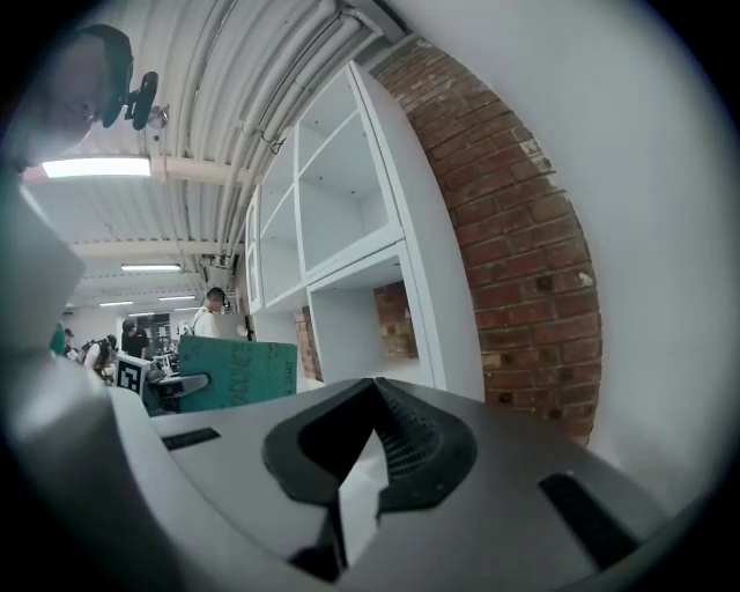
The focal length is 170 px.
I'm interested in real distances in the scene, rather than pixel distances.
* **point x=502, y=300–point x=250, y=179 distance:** 203 centimetres
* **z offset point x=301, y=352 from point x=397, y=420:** 108 centimetres
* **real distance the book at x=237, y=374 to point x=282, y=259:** 61 centimetres
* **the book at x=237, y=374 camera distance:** 28 centimetres
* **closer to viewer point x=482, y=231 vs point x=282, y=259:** Point x=482, y=231
